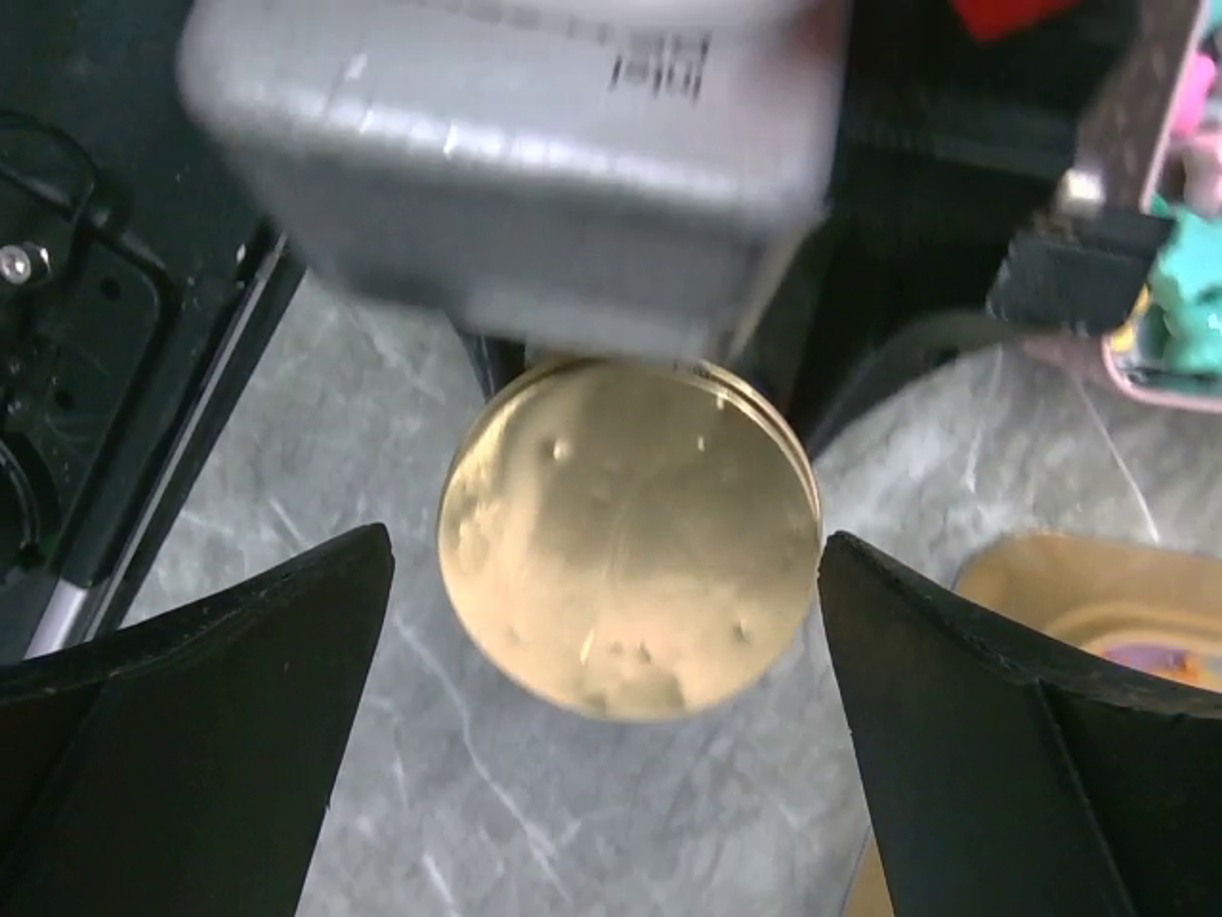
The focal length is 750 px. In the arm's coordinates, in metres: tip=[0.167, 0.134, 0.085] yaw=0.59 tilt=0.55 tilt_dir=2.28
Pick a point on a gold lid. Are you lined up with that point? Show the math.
Gold lid: at (631, 535)
Spot straight below the gripper: (604, 530)
Gap right in the picture ≈ 0.006 m
Gap up in the picture ≈ -0.002 m
Picture right, in the arm's axes = (cos(yaw), sin(yaw)) = (cos(0.59), sin(0.59)) = (0.831, 0.556)
Picture up, in the arm's axes = (-sin(yaw), cos(yaw)) = (-0.556, 0.831)
Move = gap right × picture right + gap up × picture up = 0.006 × (0.831, 0.556) + (-0.002) × (-0.556, 0.831) = (0.006, 0.002) m
Target = tip + move = (0.167, 0.134) + (0.006, 0.002) = (0.173, 0.136) m
Distance to move = √(0.006² + 0.002²) = 0.006 m
Lined up (within 0.02 m)? 0.006 < 0.02, so yes
